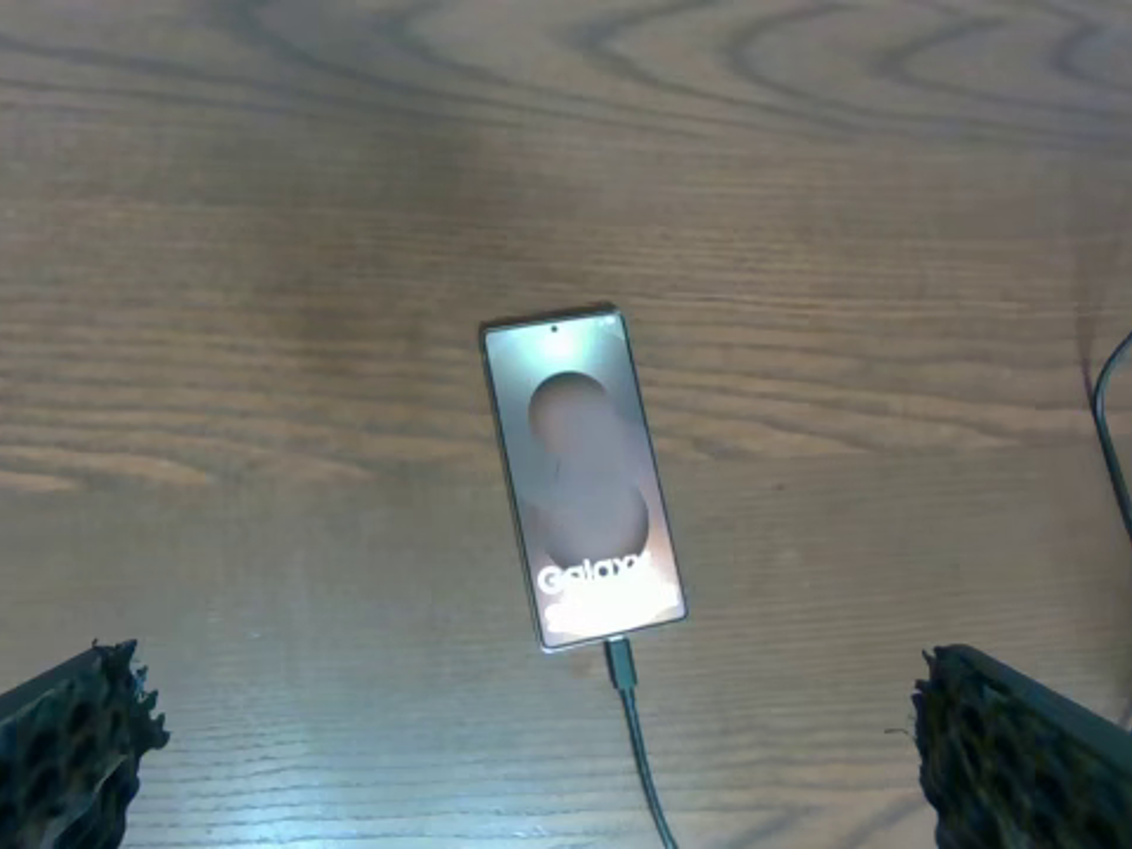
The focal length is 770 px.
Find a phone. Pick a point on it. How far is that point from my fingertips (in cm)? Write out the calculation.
Where the fingertips would meet: at (505, 696), depth: about 9.5 cm
Phone: at (562, 376), depth: about 39.1 cm
Forward = object depth - fingertip depth = 39.1 - 9.5 = 29.6 cm
Right of the fingertips: about 2.6 cm
Down from the fingertips: about -5.9 cm
Distance = sqrt(forward^2 + right^2 + down^2) = sqrt(29.6^2 + 2.6^2 + (-5.9)^2) = 30.3 cm
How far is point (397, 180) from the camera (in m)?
0.40
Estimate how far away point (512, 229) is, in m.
0.41
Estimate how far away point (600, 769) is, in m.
0.37
